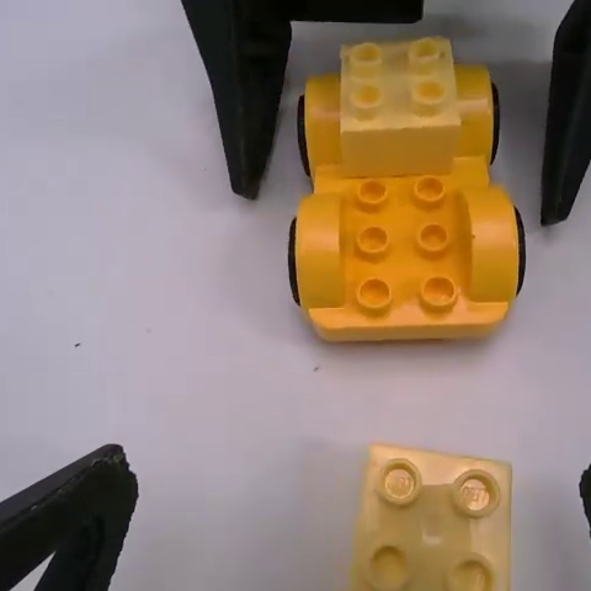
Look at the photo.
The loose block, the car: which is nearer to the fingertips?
loose block
